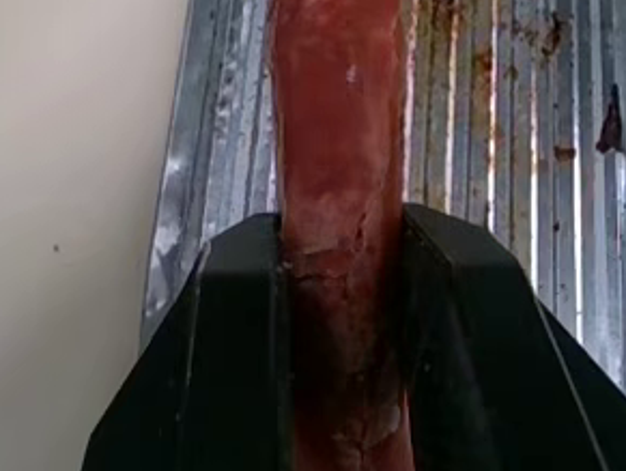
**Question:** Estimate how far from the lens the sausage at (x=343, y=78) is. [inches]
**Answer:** 3.5

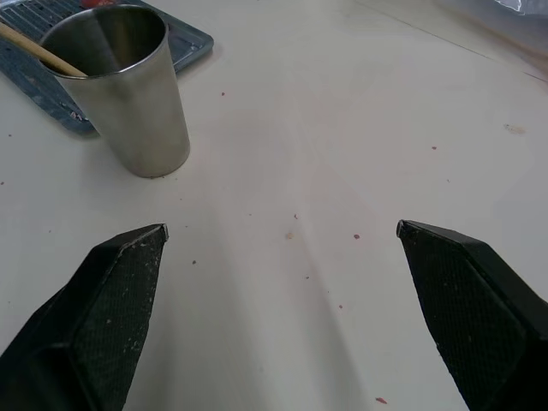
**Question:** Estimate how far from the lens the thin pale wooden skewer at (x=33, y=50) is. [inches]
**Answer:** 6.6

